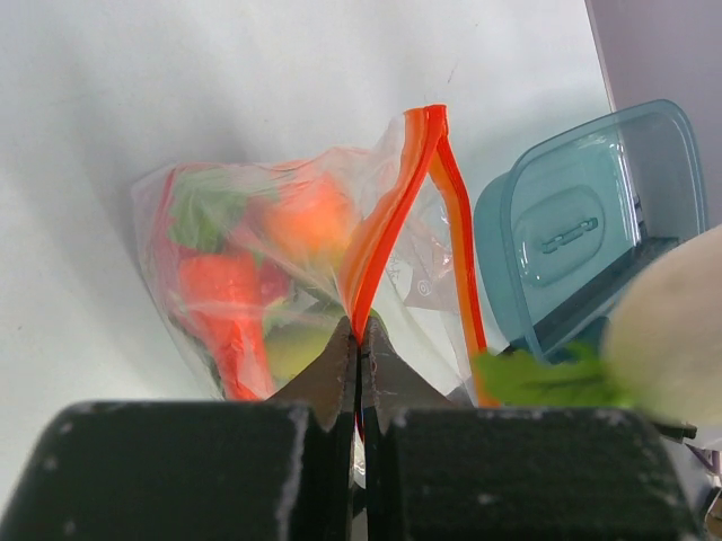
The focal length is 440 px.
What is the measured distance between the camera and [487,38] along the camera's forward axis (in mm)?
475

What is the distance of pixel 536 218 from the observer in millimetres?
518

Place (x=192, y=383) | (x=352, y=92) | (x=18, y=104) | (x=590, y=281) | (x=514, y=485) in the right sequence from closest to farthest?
(x=514, y=485) → (x=18, y=104) → (x=192, y=383) → (x=352, y=92) → (x=590, y=281)

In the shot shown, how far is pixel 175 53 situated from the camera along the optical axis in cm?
32.4

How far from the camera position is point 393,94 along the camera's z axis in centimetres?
41.9

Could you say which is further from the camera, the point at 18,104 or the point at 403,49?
the point at 403,49

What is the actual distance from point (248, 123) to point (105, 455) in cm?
35.7

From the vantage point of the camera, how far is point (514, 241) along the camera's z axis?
50.0 centimetres

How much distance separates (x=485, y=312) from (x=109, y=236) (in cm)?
36.5

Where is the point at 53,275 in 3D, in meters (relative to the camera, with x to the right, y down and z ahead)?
(-0.210, 0.001, 0.294)

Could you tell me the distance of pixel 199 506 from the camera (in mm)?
30

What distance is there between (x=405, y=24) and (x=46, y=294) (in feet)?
1.25

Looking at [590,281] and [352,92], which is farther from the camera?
[590,281]

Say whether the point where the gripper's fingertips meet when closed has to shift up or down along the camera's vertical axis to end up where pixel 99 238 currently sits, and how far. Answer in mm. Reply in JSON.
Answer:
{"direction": "up", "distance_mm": 43}

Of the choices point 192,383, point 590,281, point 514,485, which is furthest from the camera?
point 590,281

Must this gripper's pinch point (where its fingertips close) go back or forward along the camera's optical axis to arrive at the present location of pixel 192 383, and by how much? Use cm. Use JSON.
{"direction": "forward", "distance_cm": 19.2}

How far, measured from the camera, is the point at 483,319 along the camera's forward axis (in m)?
0.48

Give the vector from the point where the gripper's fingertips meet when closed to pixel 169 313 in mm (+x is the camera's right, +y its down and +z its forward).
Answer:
(-138, 11, 164)

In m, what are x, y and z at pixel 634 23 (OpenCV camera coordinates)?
(0.360, -0.336, 0.583)

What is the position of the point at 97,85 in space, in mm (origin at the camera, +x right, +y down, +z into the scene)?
(-185, -131, 301)

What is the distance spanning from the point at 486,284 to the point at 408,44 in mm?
253

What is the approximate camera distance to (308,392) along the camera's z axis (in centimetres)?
8.5

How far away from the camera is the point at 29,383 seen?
29.1 centimetres

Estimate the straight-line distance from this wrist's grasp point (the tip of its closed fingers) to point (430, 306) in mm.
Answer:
311

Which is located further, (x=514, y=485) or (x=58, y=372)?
(x=58, y=372)

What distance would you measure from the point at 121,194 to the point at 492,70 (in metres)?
0.39

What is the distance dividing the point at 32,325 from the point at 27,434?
73 mm
